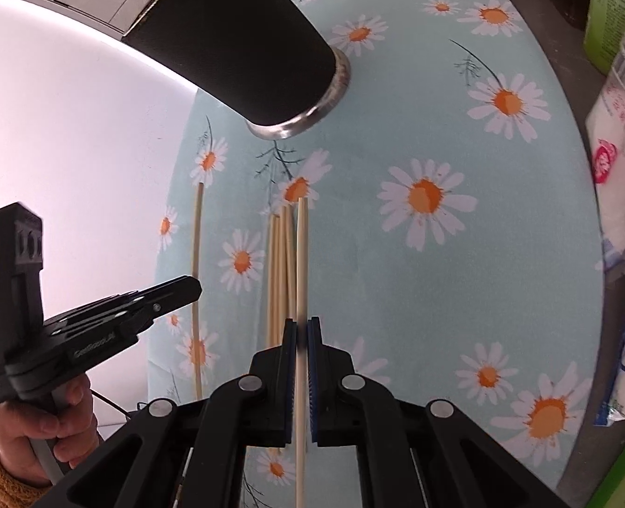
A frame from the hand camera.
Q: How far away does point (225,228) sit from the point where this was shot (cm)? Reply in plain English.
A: The z-distance from the camera to point (225,228) is 25.8 cm.
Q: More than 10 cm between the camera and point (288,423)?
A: no
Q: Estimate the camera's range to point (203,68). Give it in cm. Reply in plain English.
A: The estimated depth of point (203,68) from the camera is 15.9 cm.
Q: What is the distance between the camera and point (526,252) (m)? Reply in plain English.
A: The distance from the camera to point (526,252) is 0.131 m.
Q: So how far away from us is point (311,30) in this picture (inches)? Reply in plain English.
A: Point (311,30) has a depth from the camera of 6.9 in.
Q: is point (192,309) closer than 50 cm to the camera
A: yes
